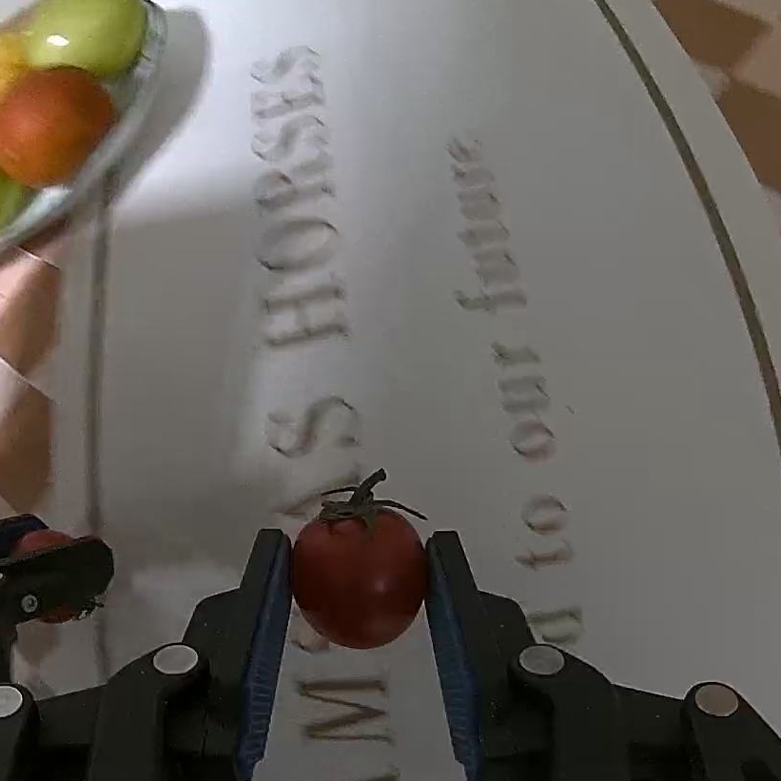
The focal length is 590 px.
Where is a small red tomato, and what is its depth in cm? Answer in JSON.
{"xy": [357, 565], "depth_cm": 10.6}
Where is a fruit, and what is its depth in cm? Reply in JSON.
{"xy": [50, 118], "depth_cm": 18.2}
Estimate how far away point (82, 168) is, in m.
0.204
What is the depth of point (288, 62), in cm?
22.0
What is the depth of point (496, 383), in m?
0.162
